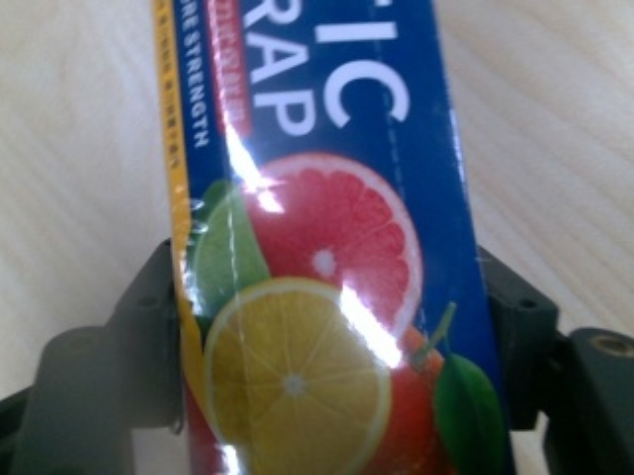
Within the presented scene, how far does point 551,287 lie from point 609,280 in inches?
0.64

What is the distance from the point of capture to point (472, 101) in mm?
130

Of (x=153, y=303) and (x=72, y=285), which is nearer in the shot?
(x=153, y=303)

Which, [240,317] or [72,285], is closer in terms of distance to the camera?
[240,317]

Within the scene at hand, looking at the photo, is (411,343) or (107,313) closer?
(411,343)

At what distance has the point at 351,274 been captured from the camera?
7.1cm

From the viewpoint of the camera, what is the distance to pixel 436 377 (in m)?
0.071

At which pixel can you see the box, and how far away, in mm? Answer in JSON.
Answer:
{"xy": [314, 198], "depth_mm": 72}

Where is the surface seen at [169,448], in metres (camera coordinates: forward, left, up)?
(0.109, 0.039, -0.055)

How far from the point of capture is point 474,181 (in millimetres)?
127

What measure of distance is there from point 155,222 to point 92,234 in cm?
1.8

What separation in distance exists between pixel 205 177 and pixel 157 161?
2.25 inches

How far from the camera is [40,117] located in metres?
0.119

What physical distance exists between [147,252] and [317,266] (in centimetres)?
6.7

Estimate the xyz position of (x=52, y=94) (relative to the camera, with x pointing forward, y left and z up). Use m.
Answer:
(0.120, 0.078, 0.043)

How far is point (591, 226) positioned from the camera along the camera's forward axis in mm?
129

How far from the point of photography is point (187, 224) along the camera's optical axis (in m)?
0.072

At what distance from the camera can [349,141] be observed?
75 millimetres
